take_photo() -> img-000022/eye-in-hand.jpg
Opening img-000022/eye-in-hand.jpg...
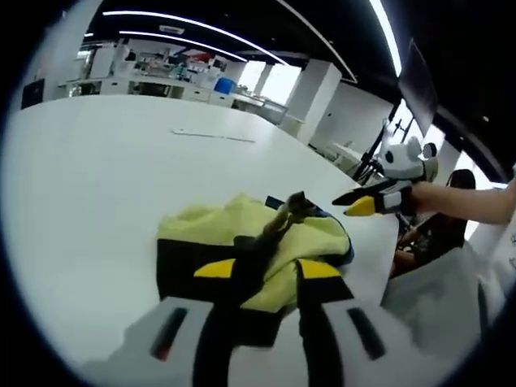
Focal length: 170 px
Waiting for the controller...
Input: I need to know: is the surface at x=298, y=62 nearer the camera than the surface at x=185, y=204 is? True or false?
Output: False
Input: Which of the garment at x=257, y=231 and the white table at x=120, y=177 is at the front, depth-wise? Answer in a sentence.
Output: That's the garment.
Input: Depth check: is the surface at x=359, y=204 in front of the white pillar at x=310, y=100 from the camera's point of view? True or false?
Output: True
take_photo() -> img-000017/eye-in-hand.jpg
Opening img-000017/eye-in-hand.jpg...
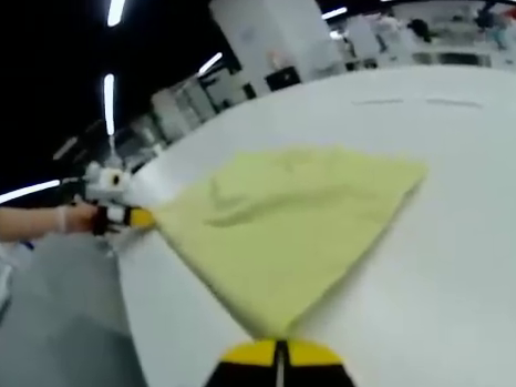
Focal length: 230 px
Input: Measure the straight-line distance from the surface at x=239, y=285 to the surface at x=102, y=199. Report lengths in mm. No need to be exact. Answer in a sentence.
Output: The distance is about 393 mm.
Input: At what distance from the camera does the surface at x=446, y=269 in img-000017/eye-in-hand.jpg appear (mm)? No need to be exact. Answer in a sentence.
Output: The camera is 104 mm from the surface at x=446, y=269 in img-000017/eye-in-hand.jpg.
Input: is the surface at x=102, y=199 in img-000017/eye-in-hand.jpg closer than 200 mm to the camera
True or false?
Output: False
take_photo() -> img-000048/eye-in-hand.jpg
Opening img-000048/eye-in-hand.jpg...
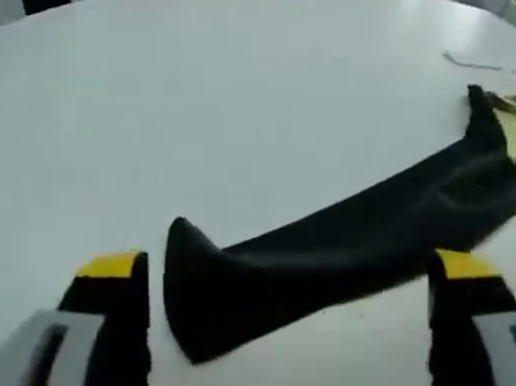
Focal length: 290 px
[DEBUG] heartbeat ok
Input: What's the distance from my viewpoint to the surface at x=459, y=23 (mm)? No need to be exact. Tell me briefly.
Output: About 549 mm from the camera.
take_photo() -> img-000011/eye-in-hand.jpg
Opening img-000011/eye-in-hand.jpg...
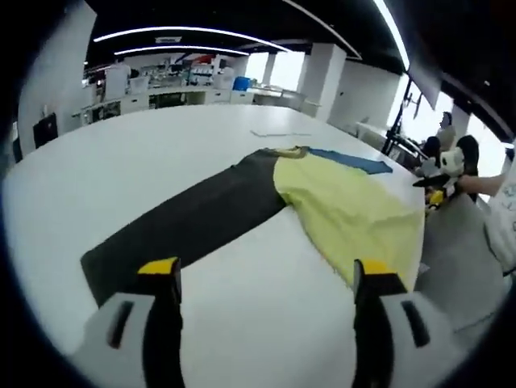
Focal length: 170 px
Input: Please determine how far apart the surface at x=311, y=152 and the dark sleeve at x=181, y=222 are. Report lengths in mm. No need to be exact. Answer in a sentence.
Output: My estimate is 425 mm.
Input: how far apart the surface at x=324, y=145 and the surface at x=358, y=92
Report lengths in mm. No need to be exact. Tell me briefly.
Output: Roughly 5050 mm in a straight line.
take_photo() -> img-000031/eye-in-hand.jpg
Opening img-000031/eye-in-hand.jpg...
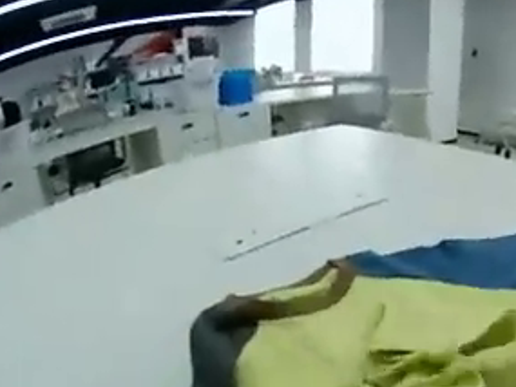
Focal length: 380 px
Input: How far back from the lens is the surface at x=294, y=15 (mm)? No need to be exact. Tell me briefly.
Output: Somewhere near 6516 mm.
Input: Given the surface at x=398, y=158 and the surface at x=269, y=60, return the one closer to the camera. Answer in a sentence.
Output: The surface at x=398, y=158 is closest.
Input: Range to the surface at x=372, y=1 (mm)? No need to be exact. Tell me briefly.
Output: About 5150 mm.
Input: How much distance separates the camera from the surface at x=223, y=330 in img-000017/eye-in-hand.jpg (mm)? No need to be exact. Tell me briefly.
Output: Maybe 148 mm.
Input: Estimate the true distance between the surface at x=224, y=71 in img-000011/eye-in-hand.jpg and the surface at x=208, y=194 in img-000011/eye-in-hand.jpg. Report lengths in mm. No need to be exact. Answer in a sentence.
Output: The distance is about 2574 mm.
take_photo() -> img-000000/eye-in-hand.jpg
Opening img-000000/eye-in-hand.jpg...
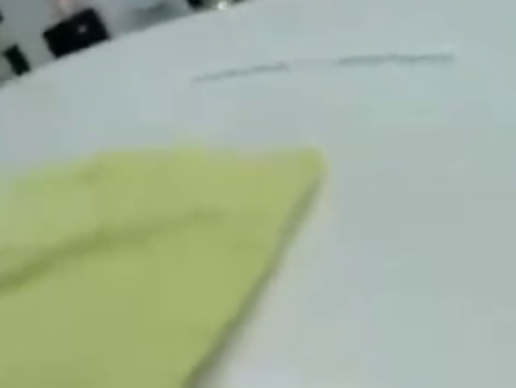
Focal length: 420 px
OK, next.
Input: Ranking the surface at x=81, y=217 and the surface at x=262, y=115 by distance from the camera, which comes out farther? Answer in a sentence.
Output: I think the surface at x=262, y=115.
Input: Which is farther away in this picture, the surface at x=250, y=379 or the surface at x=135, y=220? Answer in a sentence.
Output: The more distant is the surface at x=135, y=220.
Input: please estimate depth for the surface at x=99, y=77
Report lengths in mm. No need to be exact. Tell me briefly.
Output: 726 mm, roughly.
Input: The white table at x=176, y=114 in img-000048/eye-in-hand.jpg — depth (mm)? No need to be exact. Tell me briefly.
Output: Looks like 275 mm.
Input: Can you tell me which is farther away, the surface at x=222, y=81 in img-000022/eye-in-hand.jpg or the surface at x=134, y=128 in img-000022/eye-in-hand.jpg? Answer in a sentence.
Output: The surface at x=222, y=81 in img-000022/eye-in-hand.jpg, it's more distant.
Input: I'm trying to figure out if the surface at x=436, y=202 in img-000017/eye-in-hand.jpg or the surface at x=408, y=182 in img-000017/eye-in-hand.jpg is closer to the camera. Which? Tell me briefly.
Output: Closer: the surface at x=436, y=202 in img-000017/eye-in-hand.jpg
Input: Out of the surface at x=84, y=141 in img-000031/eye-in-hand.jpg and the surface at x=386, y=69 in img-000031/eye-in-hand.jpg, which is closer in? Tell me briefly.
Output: The surface at x=84, y=141 in img-000031/eye-in-hand.jpg, I think.
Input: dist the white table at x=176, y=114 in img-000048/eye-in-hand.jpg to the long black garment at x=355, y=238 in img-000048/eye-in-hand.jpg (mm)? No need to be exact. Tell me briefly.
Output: Roughly 203 mm.
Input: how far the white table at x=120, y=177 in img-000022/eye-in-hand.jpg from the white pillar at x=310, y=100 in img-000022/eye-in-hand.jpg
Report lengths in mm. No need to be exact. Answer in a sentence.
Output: It's about 4541 mm.
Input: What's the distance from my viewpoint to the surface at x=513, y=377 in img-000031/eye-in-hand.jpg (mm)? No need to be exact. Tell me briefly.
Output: Somewhere near 185 mm.
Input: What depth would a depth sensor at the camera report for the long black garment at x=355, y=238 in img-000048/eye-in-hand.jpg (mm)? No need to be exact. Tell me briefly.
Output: About 178 mm.
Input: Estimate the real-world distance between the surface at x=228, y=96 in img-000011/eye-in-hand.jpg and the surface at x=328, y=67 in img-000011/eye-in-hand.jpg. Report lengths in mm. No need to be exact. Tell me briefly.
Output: ~3041 mm
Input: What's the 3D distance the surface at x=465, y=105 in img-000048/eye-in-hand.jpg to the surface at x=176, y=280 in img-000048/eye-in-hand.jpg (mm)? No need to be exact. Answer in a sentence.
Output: I'd say 372 mm.
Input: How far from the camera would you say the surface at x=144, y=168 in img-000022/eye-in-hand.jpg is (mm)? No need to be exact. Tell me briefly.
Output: 250 mm from the camera.
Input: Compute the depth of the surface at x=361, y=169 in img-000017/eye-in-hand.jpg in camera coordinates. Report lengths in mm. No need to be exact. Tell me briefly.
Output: 231 mm.
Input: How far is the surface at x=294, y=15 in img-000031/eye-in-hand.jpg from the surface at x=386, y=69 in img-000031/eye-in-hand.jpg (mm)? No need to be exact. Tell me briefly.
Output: Straight line: 2856 mm.
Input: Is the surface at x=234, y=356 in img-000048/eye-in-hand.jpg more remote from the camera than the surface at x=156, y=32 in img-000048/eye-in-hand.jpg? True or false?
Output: False
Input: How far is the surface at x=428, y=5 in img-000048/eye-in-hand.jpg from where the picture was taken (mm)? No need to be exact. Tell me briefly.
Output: 657 mm or so.
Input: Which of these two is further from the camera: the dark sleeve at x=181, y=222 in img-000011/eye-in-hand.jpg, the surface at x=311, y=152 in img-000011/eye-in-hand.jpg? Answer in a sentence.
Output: The surface at x=311, y=152 in img-000011/eye-in-hand.jpg is further away.
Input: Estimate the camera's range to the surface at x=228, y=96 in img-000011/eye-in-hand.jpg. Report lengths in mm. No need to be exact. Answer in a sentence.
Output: It's 2209 mm away.
